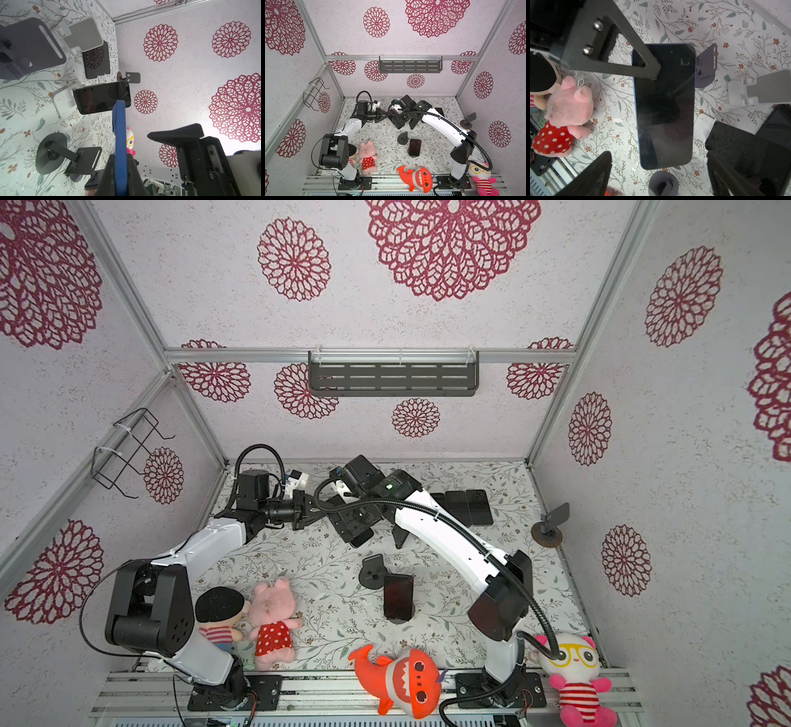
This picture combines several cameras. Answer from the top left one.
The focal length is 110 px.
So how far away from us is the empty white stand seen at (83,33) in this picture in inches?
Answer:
10.1 in
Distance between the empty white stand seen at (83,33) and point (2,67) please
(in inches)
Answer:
6.5 in
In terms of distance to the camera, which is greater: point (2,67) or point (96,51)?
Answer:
point (96,51)
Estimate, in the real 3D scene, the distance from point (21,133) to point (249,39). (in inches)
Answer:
39.5 in
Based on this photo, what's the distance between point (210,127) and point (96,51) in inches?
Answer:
32.2 in
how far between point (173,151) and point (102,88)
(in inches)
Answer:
31.2 in
